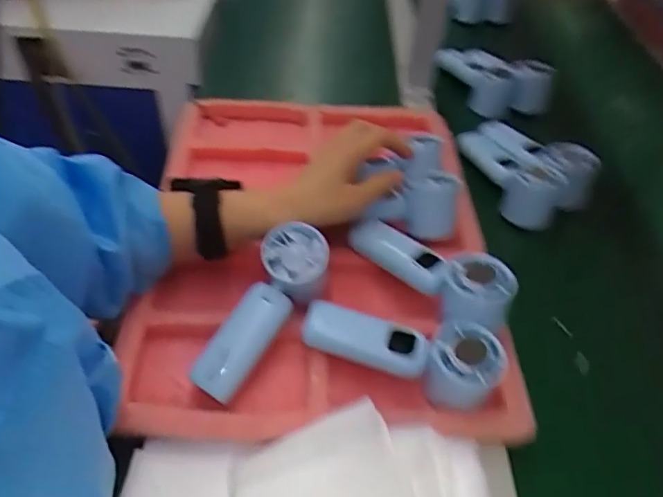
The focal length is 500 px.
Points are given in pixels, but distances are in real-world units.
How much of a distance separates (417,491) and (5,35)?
33.27 inches

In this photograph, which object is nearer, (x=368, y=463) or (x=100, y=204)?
(x=368, y=463)

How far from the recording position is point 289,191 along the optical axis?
43.0 centimetres

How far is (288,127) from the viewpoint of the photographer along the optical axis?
63.1cm

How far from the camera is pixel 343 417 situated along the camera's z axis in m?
0.37

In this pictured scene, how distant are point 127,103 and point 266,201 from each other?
49.4 cm

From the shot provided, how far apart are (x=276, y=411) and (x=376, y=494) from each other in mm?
95

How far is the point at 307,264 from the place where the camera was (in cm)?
40.8

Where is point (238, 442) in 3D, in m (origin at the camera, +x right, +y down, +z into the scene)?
(-0.070, 0.145, 0.374)

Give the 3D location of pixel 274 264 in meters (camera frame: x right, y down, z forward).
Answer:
(-0.046, 0.013, 0.405)

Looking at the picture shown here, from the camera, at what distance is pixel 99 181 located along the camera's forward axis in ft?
1.27

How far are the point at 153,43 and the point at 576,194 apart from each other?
0.59 m

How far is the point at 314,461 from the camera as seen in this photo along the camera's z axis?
0.35 m

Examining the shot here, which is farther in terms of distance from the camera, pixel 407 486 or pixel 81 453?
pixel 407 486

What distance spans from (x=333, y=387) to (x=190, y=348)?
0.13 m

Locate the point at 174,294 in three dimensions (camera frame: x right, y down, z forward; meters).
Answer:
(-0.146, 0.043, 0.461)

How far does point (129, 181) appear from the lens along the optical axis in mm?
411

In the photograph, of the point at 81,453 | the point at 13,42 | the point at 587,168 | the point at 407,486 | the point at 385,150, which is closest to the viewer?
the point at 81,453

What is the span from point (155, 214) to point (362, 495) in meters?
0.27

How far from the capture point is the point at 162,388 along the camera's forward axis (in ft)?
1.35

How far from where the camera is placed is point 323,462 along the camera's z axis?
13.64 inches

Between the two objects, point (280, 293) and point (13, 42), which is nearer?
point (280, 293)

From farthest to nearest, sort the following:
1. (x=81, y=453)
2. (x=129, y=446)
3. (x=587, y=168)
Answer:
(x=587, y=168) → (x=129, y=446) → (x=81, y=453)
